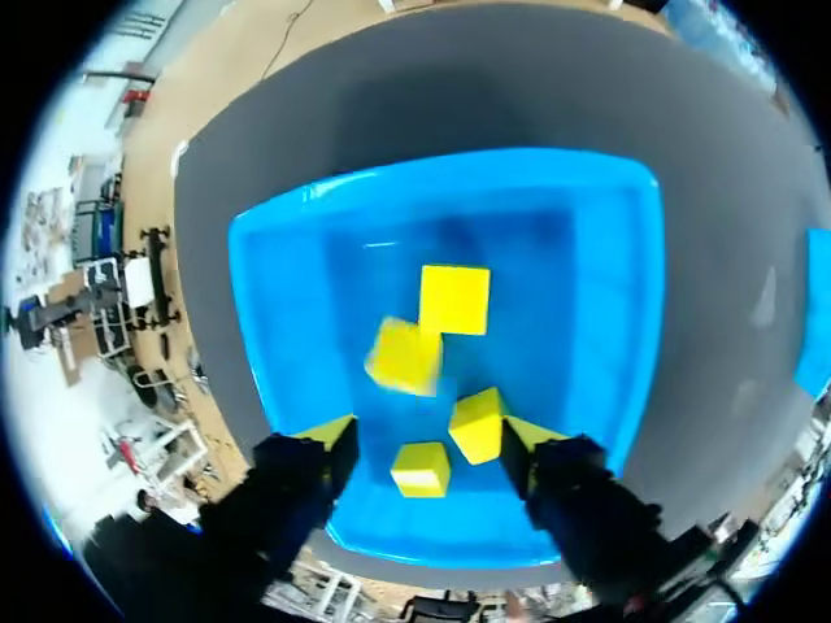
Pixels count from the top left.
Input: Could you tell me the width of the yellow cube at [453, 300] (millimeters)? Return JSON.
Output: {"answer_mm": 30}
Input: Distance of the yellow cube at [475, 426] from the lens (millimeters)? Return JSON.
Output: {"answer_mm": 138}
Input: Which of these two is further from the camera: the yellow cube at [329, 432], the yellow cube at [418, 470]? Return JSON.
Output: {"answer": "yellow cube at [418, 470]"}
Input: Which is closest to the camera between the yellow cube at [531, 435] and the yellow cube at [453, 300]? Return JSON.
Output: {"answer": "yellow cube at [531, 435]"}
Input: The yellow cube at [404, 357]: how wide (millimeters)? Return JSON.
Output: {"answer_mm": 33}
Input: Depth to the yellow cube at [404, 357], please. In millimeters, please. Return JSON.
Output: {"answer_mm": 128}
